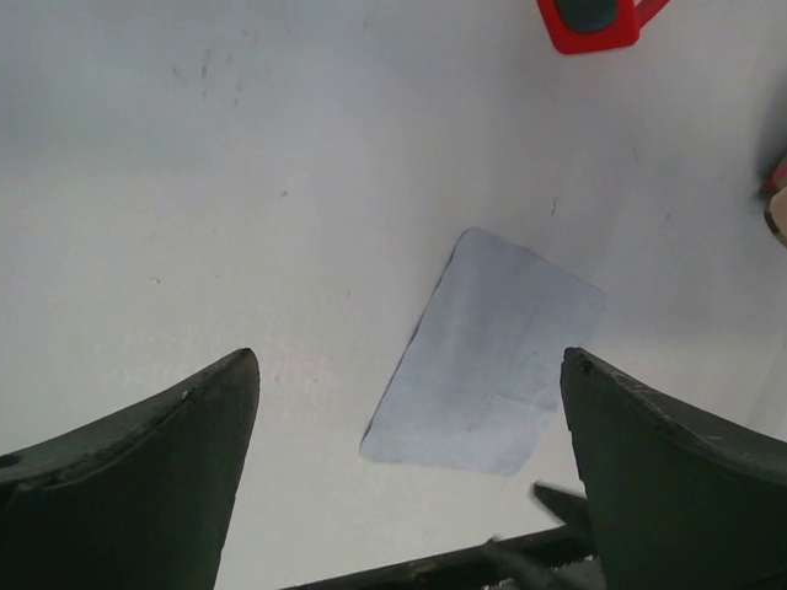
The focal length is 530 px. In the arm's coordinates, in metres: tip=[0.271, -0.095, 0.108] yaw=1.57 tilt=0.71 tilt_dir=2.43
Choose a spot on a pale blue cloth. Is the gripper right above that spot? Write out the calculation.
Pale blue cloth: at (471, 398)
Where the gripper would land: (296, 265)
Gap right in the picture ≈ 0.099 m
Gap up in the picture ≈ -0.100 m
Picture right, in the arm's axes = (cos(yaw), sin(yaw)) = (cos(1.57), sin(1.57)) = (0.001, 1.000)
Picture up, in the arm's axes = (-sin(yaw), cos(yaw)) = (-1.000, 0.001)
Move = gap right * picture right + gap up * picture up = 0.099 * (0.001, 1.000) + (-0.100) * (-1.000, 0.001) = (0.100, 0.099) m
New position = tip + move = (0.271, -0.095) + (0.100, 0.099) = (0.371, 0.004) m
Distance to move = sqrt(0.100^2 + 0.099^2) = 0.141 m
Lined up (within 0.02 m)? 0.141 >= 0.02, so no
